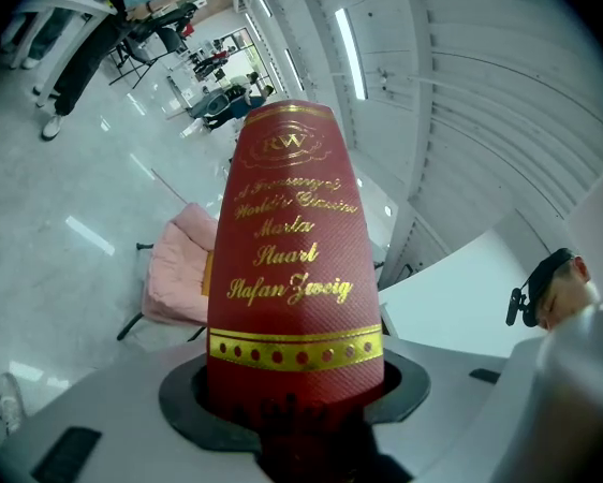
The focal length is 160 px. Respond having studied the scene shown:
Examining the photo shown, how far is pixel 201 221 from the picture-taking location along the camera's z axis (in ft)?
2.667

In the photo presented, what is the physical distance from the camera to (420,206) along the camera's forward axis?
7.029 feet

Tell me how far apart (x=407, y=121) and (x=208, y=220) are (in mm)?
2593

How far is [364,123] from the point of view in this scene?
2.643 metres

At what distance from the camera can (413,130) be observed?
1.679m

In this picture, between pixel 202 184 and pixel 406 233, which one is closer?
pixel 202 184

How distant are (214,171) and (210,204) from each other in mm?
950

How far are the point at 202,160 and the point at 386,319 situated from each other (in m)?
3.200

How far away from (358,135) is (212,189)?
308.7 cm

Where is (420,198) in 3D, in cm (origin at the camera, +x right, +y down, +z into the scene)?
(184.3, -68.9, 219.0)

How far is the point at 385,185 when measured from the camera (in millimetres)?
2682

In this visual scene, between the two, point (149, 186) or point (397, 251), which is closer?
point (149, 186)

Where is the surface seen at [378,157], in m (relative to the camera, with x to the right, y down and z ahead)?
(1.495, -1.647, 2.827)

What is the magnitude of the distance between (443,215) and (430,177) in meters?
0.542

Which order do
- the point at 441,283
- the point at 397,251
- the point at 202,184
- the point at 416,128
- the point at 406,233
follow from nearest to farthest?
the point at 441,283 → the point at 416,128 → the point at 202,184 → the point at 406,233 → the point at 397,251

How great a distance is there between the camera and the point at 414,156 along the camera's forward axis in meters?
1.690

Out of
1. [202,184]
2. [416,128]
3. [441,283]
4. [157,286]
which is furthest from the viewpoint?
[202,184]

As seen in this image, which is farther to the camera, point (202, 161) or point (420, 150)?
point (202, 161)

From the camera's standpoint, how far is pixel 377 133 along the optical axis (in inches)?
96.86

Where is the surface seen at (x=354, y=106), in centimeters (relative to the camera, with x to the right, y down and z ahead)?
(104.3, -261.7, 258.1)

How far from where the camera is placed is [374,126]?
2386 millimetres

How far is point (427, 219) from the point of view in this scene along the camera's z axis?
2.011 m

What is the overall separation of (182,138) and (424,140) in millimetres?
3298
